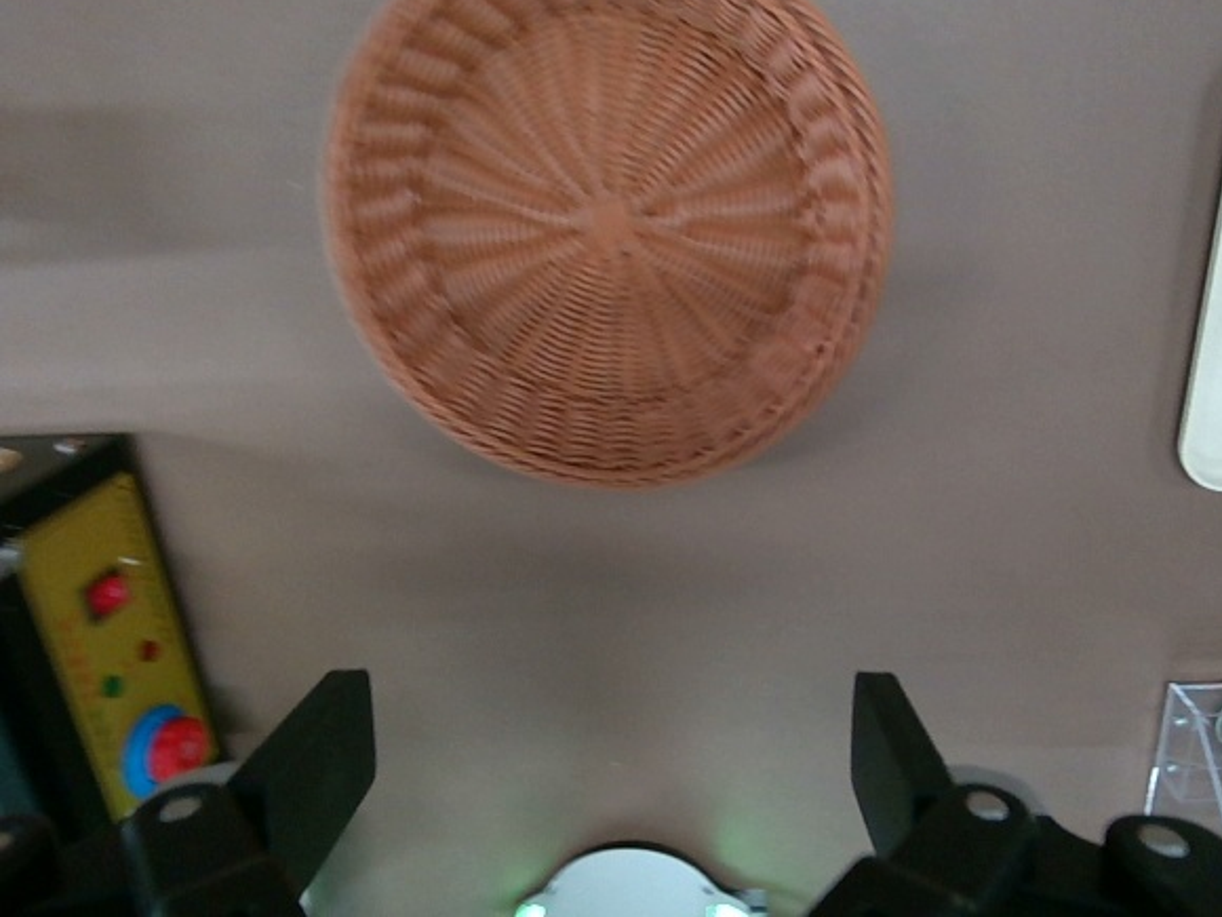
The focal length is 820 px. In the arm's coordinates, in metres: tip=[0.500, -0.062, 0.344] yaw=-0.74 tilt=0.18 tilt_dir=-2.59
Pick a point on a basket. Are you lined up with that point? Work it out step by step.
Basket: pixel (607, 220)
Where the gripper would land: (682, 321)
Gap right in the image ~ -0.042 m
Gap up in the image ~ 0.058 m
Image right, in the arm's axes = (cos(yaw), sin(yaw)) = (cos(-0.74), sin(-0.74)) = (0.738, -0.674)
Image up, in the arm's axes = (-sin(yaw), cos(yaw)) = (0.674, 0.738)
Move = gap right * image right + gap up * image up = -0.042 * (0.738, -0.674) + 0.058 * (0.674, 0.738) = (0.008, 0.071) m
Target = tip + move = (0.500, -0.062) + (0.008, 0.071) = (0.508, 0.009) m
Length of the move = sqrt(0.008**2 + 0.071**2) = 0.071 m
Lined up (within 0.02 m)? 0.071 >= 0.02, so no
